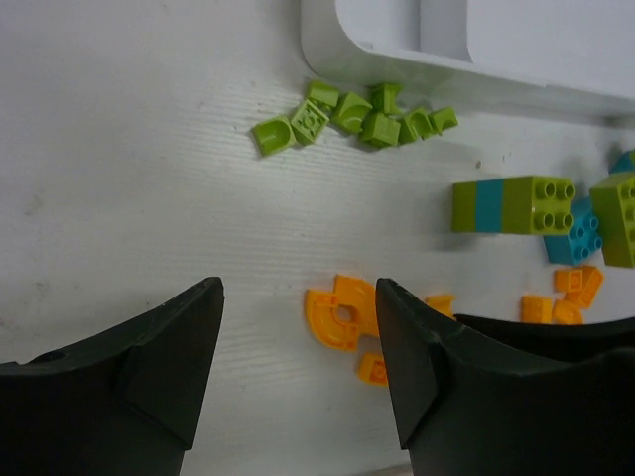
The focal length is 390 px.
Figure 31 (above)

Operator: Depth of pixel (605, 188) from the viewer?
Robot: The camera is 269 millimeters from pixel (605, 188).
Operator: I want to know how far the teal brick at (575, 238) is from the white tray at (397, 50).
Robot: roughly 193 millimeters
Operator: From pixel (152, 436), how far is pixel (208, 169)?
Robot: Estimated: 131 millimeters.
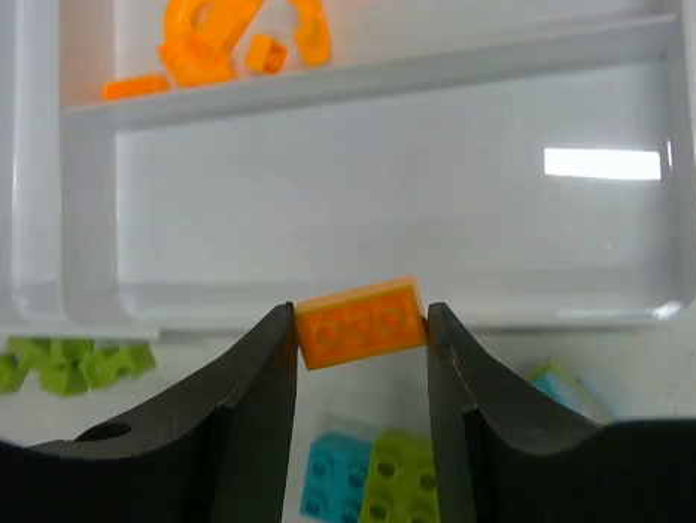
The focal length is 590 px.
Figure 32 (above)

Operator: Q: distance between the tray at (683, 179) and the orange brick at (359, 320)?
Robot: Around 137 millimeters.
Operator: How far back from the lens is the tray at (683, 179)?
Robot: It's 201 millimeters away.
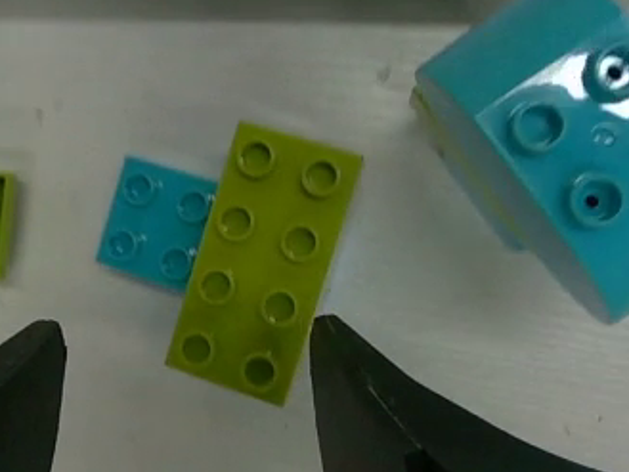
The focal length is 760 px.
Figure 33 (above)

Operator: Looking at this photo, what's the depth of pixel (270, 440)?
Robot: Close to 221 millimeters.
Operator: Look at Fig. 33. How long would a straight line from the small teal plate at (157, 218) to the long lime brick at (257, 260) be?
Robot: Looks like 38 millimeters.
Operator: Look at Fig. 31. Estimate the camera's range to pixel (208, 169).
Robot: 189 millimeters or so.
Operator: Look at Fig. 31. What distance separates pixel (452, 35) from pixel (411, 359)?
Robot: I'd say 182 millimeters.
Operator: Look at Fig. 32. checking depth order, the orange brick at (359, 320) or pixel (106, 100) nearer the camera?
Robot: I'd say the orange brick at (359, 320).
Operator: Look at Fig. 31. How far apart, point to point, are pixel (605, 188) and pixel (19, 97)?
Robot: It's about 343 millimeters.
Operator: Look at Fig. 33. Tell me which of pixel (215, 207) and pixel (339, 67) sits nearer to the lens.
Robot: It looks like pixel (215, 207) is nearer.
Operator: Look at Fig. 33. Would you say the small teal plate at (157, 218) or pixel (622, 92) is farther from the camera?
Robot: The small teal plate at (157, 218) lies farther out.
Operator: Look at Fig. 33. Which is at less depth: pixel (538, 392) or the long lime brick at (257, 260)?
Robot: That's the long lime brick at (257, 260).
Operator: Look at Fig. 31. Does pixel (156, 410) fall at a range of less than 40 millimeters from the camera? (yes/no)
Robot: no
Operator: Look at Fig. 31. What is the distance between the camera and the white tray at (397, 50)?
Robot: The depth is 178 millimeters.
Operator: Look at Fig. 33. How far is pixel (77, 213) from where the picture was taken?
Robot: Depth: 225 millimeters.
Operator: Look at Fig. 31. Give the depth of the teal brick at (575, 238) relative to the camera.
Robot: Around 271 millimeters.
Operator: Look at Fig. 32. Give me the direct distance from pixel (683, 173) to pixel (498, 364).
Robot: Approximately 145 millimeters.
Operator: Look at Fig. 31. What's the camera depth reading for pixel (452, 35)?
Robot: I'd say 205 millimeters.
